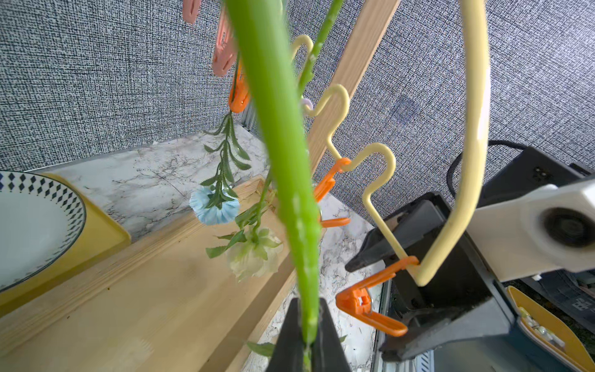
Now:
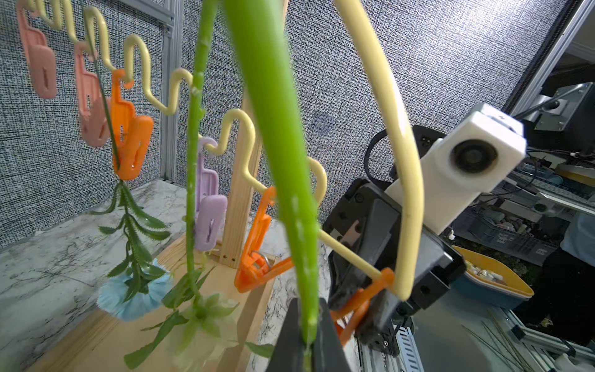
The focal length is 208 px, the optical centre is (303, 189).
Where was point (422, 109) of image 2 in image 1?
[536, 123]
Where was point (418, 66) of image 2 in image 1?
[552, 69]
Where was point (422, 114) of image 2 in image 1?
[534, 129]
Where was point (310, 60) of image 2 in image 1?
[415, 38]
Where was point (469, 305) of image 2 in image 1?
[508, 352]
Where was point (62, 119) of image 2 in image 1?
[185, 56]
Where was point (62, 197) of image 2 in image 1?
[173, 119]
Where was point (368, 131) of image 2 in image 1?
[456, 132]
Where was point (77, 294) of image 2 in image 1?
[174, 198]
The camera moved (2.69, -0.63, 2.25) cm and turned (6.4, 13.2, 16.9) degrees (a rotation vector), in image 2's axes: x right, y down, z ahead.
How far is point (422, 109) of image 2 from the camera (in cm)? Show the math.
Same point in image 1: (536, 123)
Lens distortion: small
Without the rotation = (536, 123) rotated by (-6.4, -13.2, -16.9) degrees = (425, 112)
Disparity in x = 425 - 422 = 3 px, too small to triangulate
Depth ~ 63.4 cm
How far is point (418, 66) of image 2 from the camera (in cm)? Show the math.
Same point in image 1: (552, 69)
Lens distortion: small, but non-square pixels can throw off triangulation
Depth ~ 59.5 cm
